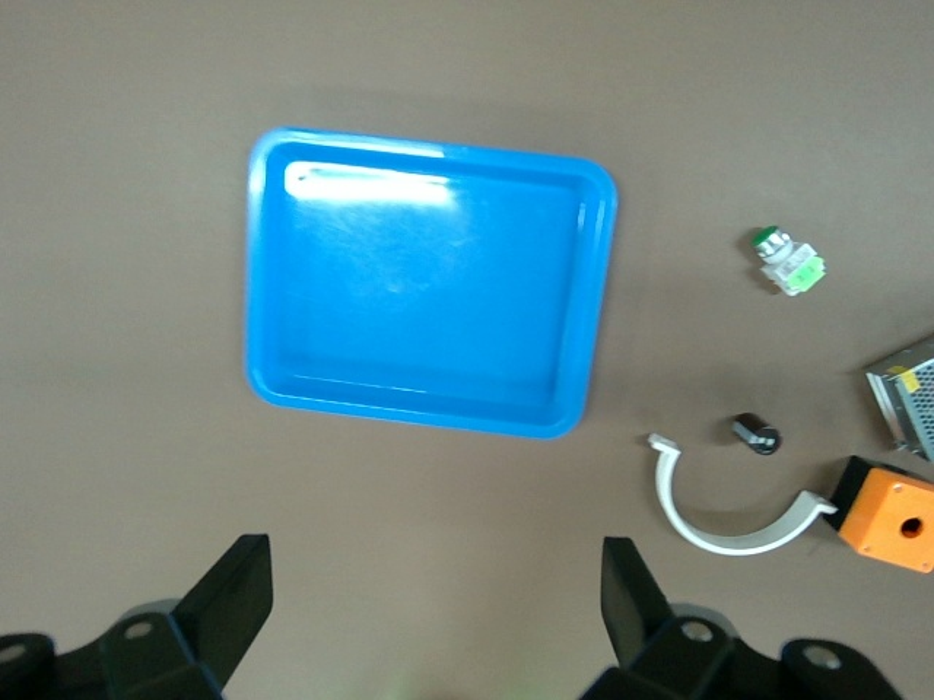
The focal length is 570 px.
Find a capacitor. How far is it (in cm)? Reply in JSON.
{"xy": [750, 429], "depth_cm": 53.9}
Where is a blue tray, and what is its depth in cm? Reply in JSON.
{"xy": [426, 277], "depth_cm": 55.2}
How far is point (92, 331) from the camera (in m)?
0.58
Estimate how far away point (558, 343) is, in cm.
56.1
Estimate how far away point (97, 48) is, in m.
0.52
